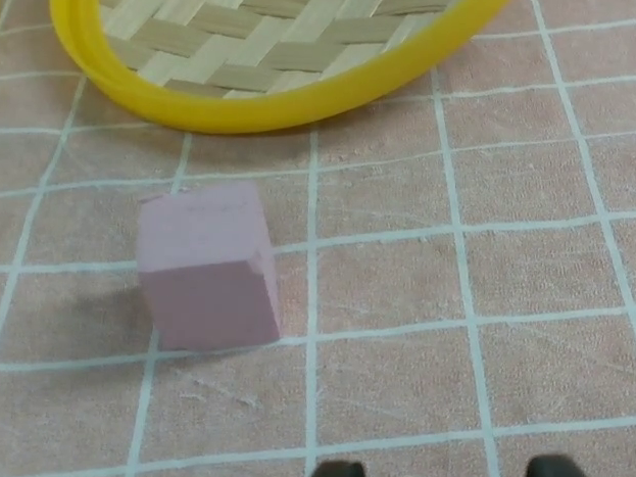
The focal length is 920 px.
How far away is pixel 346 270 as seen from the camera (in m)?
0.297

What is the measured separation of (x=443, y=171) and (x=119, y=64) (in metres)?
0.150

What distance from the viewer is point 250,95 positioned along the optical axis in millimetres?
364

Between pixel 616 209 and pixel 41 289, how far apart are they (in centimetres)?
19.0

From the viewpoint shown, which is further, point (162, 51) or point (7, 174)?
point (162, 51)

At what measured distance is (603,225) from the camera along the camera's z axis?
295 mm

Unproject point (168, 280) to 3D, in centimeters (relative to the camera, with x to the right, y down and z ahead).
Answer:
(-4.0, 1.2, 25.8)

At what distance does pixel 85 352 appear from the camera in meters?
0.288

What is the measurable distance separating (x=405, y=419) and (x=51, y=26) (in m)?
0.282

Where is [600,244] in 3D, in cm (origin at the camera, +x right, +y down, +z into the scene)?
(9.0, 0.2, 28.8)

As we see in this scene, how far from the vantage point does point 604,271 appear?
0.280 metres

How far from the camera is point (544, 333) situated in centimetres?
26.6

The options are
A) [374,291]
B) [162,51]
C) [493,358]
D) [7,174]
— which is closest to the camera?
[493,358]

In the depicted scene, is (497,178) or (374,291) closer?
(374,291)

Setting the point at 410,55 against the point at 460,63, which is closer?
the point at 410,55

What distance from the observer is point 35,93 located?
15.84 inches

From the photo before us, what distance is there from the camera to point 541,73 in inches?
14.29

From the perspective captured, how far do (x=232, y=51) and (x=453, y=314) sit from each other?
0.168 m

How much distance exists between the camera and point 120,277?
0.310m

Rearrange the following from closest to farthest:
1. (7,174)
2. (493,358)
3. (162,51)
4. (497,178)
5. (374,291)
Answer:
(493,358)
(374,291)
(497,178)
(7,174)
(162,51)

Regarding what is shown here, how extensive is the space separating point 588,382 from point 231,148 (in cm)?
16.7

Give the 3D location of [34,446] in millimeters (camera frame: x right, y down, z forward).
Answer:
(-79, 58, 265)

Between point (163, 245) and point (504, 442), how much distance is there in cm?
10.8
